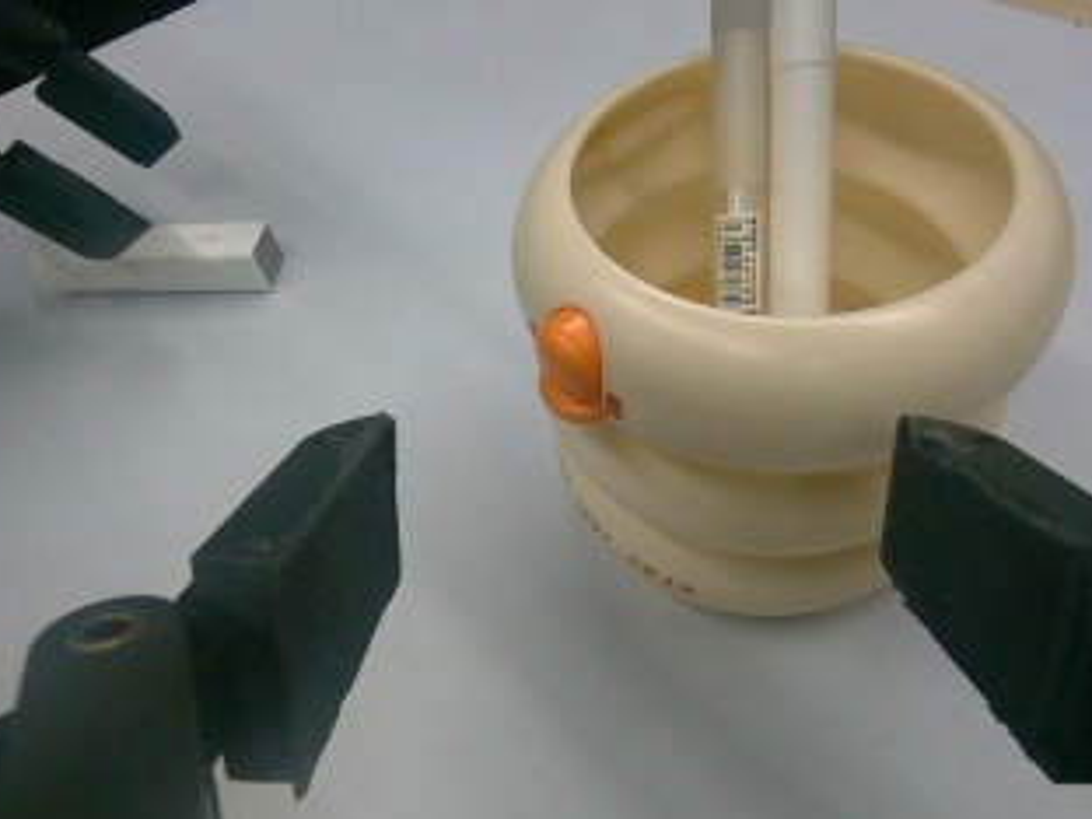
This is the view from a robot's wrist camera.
Prompt: Longest side of the small orange knob at (572, 383) — how long?
Response: 20 mm

